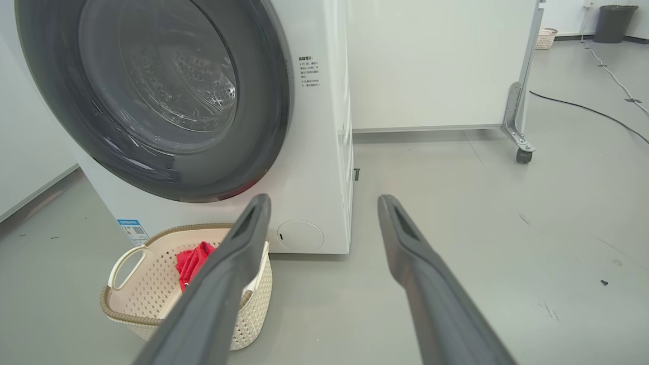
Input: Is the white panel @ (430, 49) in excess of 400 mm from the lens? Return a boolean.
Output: True
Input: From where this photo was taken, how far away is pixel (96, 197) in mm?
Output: The depth at pixel (96, 197) is 1029 mm.
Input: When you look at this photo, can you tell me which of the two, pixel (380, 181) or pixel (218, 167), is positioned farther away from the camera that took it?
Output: Of the pair pixel (380, 181) and pixel (218, 167), the one farther out is pixel (380, 181).
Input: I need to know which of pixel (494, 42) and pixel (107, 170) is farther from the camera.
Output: Looking at pixel (494, 42) and pixel (107, 170), the one further back is pixel (494, 42).
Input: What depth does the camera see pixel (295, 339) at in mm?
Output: Pixel (295, 339) is at a depth of 510 mm.
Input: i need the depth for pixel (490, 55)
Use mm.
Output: The camera sees pixel (490, 55) at a depth of 911 mm.
